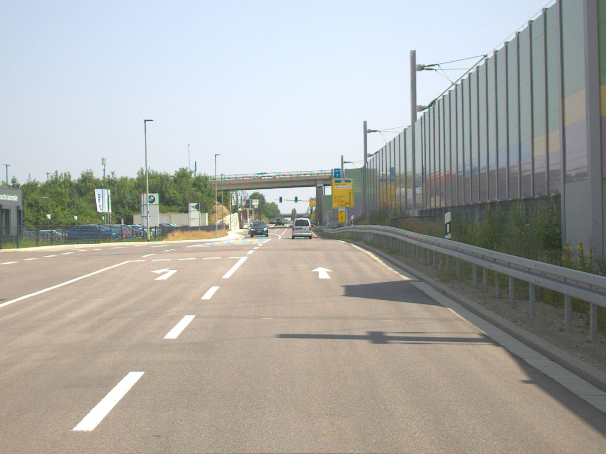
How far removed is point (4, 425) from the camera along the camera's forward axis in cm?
921

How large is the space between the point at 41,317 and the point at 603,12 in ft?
33.4

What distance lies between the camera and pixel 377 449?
829 cm

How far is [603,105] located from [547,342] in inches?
305

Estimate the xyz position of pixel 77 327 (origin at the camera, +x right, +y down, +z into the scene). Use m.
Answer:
(-2.94, 1.30, 16.90)

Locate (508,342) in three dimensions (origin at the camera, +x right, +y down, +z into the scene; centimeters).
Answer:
(239, 133, 1507)

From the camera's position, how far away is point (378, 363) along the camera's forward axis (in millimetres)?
12749

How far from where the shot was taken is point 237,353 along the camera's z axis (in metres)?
13.6

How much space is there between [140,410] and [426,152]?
197 feet

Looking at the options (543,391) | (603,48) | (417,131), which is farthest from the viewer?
(417,131)

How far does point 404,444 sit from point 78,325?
922 centimetres

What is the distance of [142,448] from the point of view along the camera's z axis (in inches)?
327

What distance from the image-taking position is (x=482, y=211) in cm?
4381

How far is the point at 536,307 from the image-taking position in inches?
755

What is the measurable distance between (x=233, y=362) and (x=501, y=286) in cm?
1186

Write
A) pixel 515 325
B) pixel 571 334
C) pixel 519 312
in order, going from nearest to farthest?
pixel 571 334 → pixel 515 325 → pixel 519 312

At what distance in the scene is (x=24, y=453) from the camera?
8.11 m

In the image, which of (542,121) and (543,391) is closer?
(543,391)

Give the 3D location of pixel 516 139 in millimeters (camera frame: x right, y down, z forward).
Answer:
(6336, -2573, 38501)

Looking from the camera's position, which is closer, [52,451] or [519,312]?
[52,451]

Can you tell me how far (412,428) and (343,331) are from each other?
22.8 ft

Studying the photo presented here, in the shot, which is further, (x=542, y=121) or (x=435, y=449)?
(x=542, y=121)

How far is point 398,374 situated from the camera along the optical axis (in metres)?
12.1
